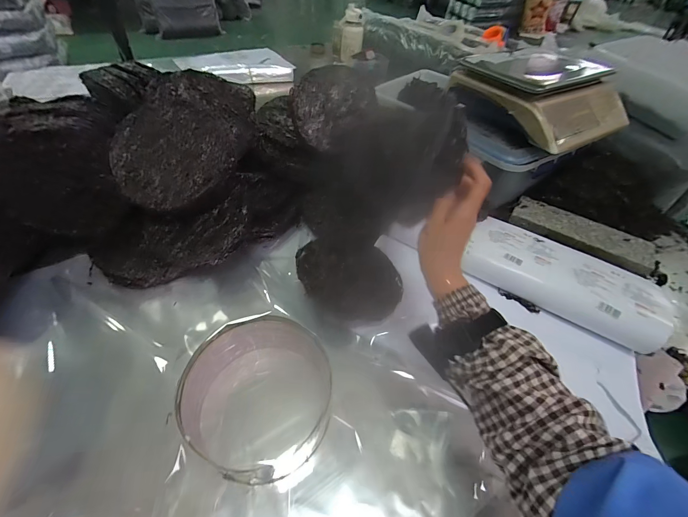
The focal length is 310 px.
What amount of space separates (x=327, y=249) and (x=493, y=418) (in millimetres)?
395

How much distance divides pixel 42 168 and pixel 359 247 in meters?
0.589

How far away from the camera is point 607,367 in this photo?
0.512 metres

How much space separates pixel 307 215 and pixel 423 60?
3.450ft

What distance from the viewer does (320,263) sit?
0.581 meters

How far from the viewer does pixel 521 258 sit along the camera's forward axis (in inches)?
23.81

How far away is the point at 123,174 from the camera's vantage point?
0.560 m

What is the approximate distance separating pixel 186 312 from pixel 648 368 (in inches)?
32.62

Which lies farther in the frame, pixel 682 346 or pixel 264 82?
pixel 264 82

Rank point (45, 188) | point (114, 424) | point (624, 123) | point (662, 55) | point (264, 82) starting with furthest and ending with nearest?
point (264, 82)
point (662, 55)
point (624, 123)
point (45, 188)
point (114, 424)

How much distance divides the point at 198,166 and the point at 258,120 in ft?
0.894

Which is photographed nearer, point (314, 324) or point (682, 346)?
point (314, 324)

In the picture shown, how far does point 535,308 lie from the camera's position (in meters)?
0.593

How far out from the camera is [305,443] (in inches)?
16.96

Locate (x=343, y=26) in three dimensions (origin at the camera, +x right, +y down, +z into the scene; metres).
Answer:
(-0.001, -1.091, 1.462)

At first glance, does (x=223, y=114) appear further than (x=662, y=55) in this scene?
No

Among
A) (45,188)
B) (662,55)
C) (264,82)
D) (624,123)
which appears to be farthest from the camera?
(264,82)

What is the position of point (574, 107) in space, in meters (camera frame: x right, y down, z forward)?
(0.505, -0.331, 0.678)

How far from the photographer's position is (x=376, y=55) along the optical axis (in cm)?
144.0

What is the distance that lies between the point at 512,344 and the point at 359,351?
0.829 ft

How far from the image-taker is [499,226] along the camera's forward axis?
0.694m

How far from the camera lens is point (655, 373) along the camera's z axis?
549 millimetres

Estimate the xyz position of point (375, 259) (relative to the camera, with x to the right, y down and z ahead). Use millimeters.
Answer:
(64, 1, 630)
